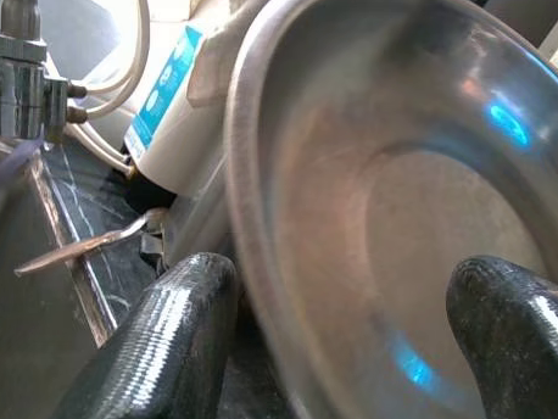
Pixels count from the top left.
depth of point (x=434, y=110): 18.8 centimetres
depth of point (x=34, y=109): 27.4 centimetres
depth of point (x=480, y=368): 8.2 centimetres
depth of point (x=52, y=219): 33.9 centimetres
depth of point (x=246, y=146): 10.2 centimetres
depth of point (x=148, y=227): 37.2 centimetres
